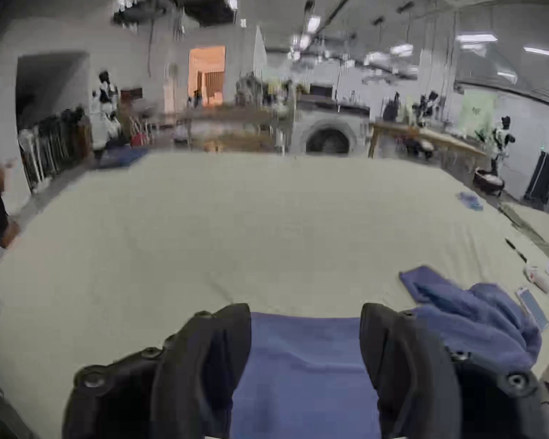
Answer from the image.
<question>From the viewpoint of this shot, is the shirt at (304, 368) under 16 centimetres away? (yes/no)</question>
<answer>No</answer>
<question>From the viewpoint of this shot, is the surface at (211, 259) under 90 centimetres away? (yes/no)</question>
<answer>Yes</answer>
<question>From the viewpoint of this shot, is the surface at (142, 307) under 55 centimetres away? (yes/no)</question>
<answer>Yes</answer>
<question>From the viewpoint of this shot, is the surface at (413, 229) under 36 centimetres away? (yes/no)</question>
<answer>No</answer>
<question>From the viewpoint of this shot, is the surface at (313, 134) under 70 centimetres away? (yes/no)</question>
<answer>No</answer>
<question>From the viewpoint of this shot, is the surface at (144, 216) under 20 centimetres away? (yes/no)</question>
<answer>No</answer>
